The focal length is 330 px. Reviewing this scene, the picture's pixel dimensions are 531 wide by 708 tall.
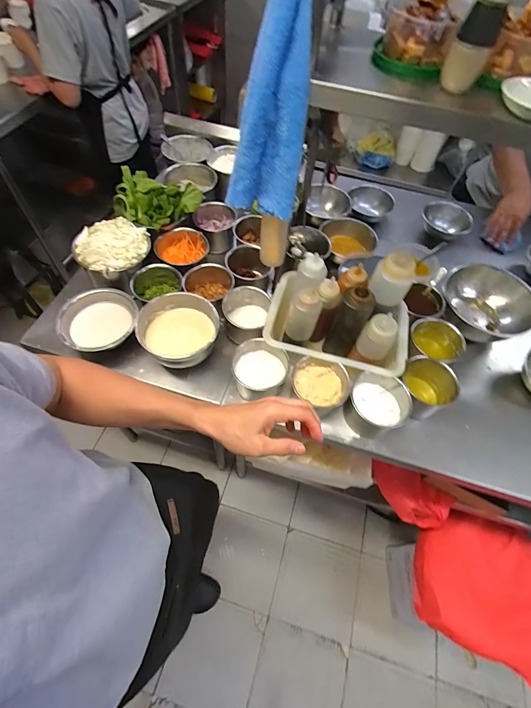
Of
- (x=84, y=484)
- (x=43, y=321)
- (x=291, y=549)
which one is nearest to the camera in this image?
(x=84, y=484)

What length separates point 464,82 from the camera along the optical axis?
491 millimetres

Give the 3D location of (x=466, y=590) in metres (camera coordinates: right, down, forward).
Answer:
(0.545, 0.641, 0.901)

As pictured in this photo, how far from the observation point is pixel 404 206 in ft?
3.948

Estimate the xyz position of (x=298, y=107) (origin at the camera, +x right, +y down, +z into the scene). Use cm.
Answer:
(5.2, -38.4, 51.7)

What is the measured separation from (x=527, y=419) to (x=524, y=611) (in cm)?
53.5

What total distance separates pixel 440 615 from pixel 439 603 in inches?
1.04

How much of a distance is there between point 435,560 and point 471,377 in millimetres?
544

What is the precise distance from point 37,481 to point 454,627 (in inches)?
43.20

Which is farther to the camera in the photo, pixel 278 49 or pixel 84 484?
pixel 278 49

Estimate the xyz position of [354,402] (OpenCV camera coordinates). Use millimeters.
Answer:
(187, 102, 702)

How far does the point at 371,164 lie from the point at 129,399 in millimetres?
2643

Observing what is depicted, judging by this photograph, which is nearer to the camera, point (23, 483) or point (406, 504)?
point (23, 483)

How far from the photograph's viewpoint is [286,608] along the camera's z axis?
4.112 feet

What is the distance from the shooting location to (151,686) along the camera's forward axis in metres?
1.117

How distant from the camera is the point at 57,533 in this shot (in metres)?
0.261

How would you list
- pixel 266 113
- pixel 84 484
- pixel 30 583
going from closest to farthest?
pixel 30 583, pixel 84 484, pixel 266 113

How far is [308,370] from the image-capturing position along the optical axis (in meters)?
0.731

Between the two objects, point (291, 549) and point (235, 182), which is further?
point (291, 549)

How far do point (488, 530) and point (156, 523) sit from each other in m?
1.007

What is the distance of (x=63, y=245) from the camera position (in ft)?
5.395

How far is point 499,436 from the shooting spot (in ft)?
2.507

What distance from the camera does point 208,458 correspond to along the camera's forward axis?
149.2 centimetres
